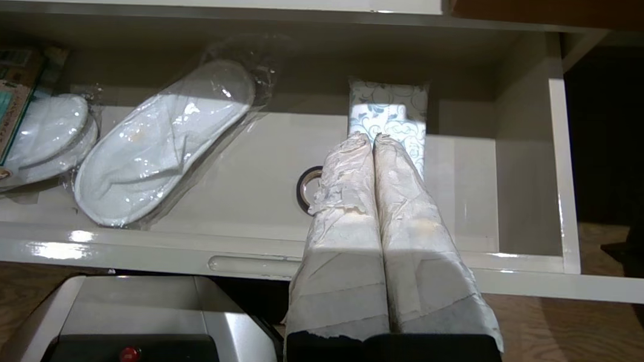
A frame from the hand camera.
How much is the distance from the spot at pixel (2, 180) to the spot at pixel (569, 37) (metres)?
0.674 m
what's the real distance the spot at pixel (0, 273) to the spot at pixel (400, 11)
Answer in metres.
1.048 m
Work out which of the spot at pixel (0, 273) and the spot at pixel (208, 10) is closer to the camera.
the spot at pixel (208, 10)
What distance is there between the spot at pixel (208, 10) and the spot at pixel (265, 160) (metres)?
0.219 m
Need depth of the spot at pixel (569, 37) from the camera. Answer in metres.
0.377 m
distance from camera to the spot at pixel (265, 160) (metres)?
0.535 m
